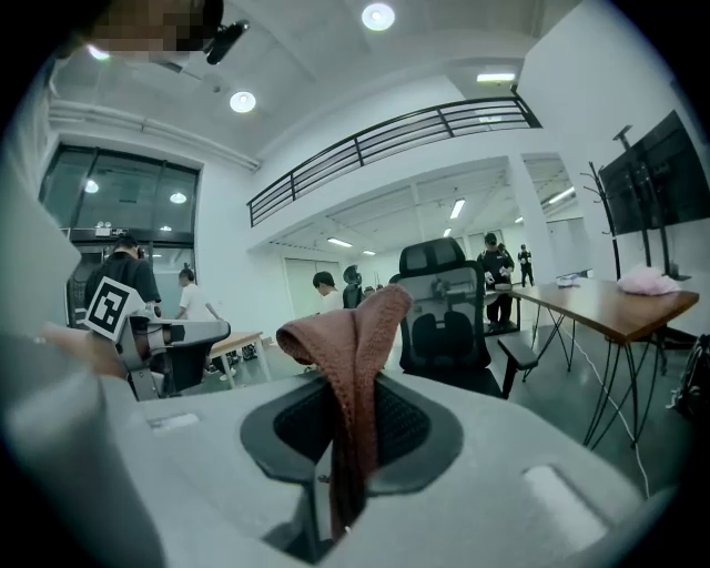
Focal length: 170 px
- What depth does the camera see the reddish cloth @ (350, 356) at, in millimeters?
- 95 millimeters
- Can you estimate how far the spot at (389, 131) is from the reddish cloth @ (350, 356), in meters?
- 3.337 meters
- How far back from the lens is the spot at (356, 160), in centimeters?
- 241.8 centimeters
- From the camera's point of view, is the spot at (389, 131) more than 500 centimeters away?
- No
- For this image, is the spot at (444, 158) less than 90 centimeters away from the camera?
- No
